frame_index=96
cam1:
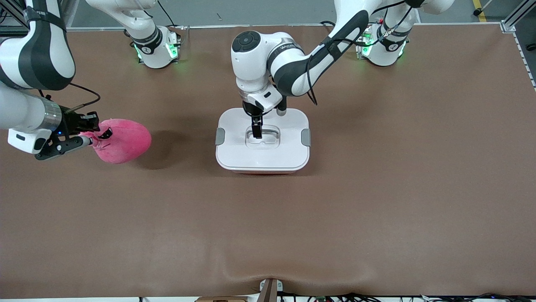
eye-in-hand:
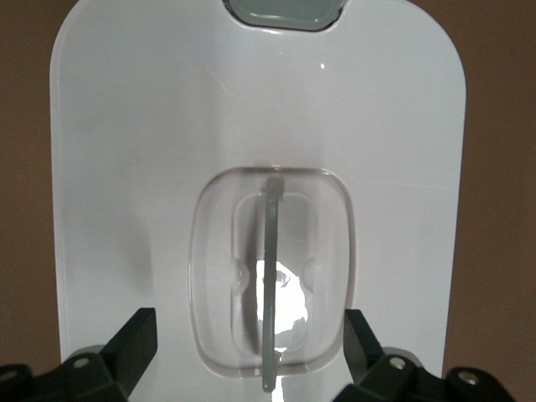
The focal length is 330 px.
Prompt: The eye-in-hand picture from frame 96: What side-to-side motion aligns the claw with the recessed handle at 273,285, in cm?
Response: Right: 1.2 centimeters

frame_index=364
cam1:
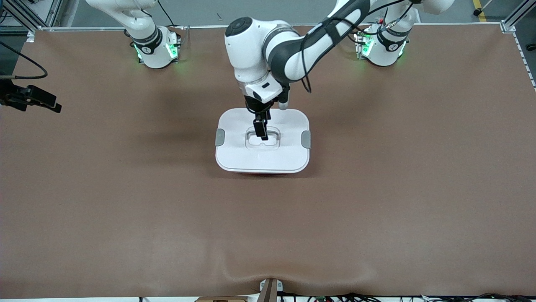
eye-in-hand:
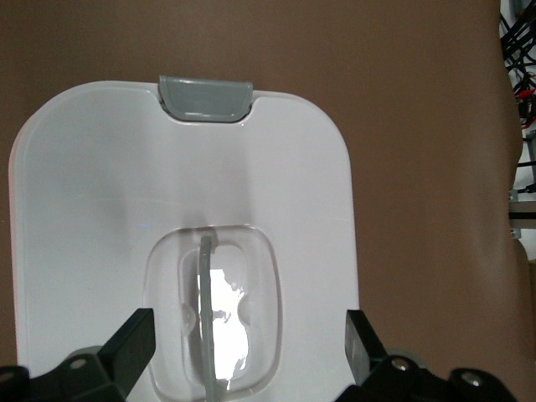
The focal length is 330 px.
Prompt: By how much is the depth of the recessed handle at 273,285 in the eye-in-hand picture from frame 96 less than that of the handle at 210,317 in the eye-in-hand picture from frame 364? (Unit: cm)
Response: 2.9 centimeters

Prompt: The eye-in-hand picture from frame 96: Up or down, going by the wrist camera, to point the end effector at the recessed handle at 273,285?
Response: Up

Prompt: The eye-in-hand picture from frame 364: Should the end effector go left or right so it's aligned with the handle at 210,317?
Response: Left

